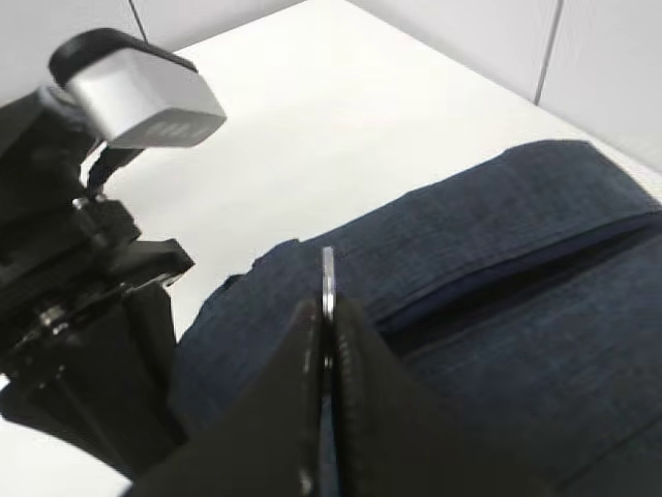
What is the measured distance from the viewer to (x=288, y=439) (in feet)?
0.220

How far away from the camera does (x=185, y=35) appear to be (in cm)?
73.2

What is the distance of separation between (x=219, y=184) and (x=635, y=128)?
40.2 cm

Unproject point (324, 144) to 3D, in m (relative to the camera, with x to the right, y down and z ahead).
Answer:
(-0.010, -0.093, 0.552)

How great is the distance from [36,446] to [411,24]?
2.029 ft

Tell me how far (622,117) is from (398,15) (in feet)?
1.115

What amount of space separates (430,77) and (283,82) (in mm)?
184

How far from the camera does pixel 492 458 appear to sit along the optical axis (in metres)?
0.063

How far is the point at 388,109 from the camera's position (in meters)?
0.582

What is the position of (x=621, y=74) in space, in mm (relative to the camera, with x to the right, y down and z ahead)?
(260, -141, 464)

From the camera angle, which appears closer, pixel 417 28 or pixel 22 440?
pixel 22 440

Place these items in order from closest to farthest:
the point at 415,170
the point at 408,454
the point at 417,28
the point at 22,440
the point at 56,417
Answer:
the point at 408,454
the point at 56,417
the point at 22,440
the point at 415,170
the point at 417,28

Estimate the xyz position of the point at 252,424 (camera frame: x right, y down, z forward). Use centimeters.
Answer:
(-1.1, 2.7, 7.1)

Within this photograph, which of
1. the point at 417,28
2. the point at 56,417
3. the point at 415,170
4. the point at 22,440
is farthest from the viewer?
the point at 417,28

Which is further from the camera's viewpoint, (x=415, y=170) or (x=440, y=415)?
(x=415, y=170)

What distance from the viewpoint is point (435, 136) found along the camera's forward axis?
1.770ft

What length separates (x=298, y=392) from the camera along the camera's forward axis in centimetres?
7.9

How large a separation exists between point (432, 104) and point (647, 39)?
0.214 meters

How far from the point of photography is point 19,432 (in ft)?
1.179

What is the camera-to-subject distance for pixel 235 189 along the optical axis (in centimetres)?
51.6

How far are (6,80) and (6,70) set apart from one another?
0.012 meters

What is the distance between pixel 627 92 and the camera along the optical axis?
46.6 centimetres
